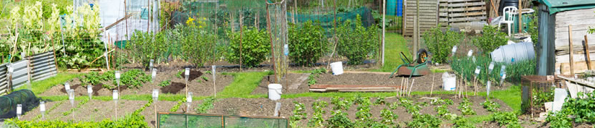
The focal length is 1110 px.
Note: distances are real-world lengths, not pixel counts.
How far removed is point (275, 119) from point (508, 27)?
19.2 meters

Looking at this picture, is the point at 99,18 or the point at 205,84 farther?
the point at 99,18

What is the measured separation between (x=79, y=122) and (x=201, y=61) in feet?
29.8

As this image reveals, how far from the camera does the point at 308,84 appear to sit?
21.4 metres

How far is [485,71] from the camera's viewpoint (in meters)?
20.7

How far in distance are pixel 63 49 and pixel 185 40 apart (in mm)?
2687

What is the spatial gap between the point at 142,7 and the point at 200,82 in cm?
795

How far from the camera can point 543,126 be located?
1542cm

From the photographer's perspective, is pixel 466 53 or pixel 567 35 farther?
pixel 466 53

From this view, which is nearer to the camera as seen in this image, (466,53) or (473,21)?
(466,53)

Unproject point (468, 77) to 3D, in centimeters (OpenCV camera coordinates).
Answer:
(322, 24, 2068)

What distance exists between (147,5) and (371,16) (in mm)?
7016

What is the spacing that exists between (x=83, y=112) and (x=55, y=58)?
21.0 feet

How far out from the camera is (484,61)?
21.0m

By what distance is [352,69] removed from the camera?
79.6 ft

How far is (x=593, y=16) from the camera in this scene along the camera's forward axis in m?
19.9

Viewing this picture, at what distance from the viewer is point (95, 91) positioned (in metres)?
21.4

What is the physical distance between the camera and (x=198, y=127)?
11517 millimetres

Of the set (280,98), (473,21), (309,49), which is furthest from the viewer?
(473,21)

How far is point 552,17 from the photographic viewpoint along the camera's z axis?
1985cm

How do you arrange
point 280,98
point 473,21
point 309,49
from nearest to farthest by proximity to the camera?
point 280,98, point 309,49, point 473,21

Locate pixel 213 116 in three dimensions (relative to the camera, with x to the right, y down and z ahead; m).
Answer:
(-0.84, 0.54, 11.39)

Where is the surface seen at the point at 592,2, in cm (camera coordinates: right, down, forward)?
(539, -113, 1988)
